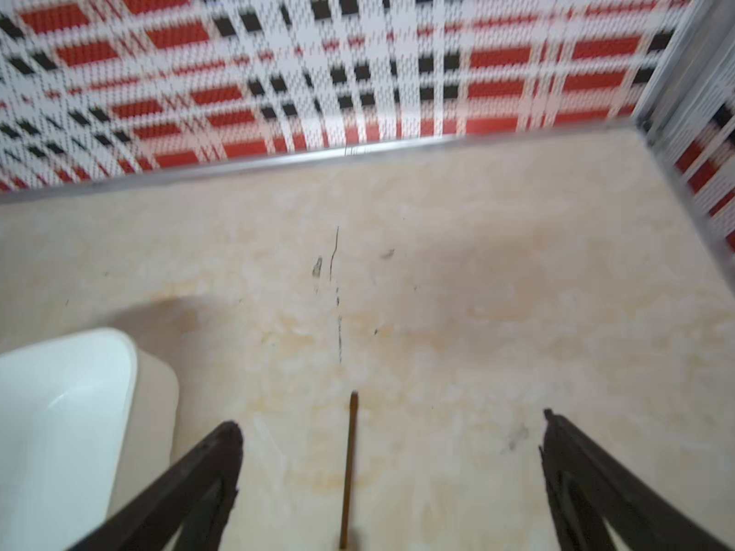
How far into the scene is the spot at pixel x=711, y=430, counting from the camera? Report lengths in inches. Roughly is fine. about 8in
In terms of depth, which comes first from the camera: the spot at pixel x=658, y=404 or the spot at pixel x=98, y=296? the spot at pixel x=658, y=404
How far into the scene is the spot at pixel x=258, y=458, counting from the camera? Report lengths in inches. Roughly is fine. about 10in
